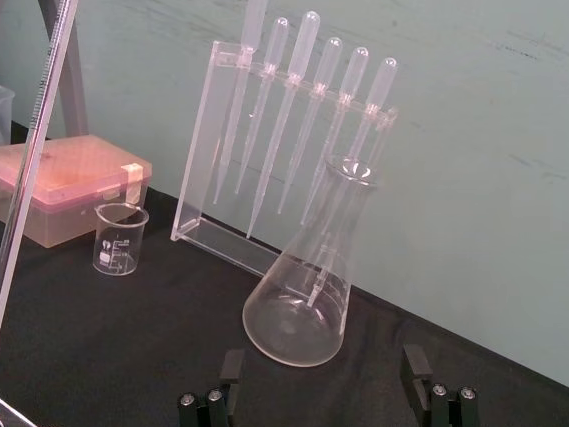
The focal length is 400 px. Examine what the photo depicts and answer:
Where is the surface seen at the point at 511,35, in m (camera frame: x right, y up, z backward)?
(0.297, 0.233, -0.503)

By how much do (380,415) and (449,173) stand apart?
1.326ft

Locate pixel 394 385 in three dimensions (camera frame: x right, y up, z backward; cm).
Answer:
(8.9, -13.9, -30.9)

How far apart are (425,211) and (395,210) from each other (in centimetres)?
4.6

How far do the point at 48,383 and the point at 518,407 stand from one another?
0.360m

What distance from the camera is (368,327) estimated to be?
0.364m

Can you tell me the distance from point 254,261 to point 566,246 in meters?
0.461

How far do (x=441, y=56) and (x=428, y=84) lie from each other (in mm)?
40

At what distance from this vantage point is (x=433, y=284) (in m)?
0.636

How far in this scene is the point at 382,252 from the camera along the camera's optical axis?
25.77 inches

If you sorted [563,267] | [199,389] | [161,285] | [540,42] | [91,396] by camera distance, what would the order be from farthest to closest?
1. [563,267]
2. [540,42]
3. [161,285]
4. [199,389]
5. [91,396]

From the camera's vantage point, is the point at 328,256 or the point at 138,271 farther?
the point at 138,271

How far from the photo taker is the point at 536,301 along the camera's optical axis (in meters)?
0.580

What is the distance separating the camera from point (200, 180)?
0.389m

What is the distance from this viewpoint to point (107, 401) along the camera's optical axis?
0.231 metres

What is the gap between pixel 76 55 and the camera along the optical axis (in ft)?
1.263

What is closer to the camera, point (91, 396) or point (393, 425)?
point (91, 396)

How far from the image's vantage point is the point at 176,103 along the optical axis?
730mm

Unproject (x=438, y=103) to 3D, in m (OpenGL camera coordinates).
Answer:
(0.222, 0.158, -0.559)

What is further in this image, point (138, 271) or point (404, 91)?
point (404, 91)

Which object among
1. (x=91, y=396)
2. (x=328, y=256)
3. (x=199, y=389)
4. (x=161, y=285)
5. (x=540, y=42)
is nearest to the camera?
(x=91, y=396)

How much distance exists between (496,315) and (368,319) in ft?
1.164

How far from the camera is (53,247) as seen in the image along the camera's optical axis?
335mm
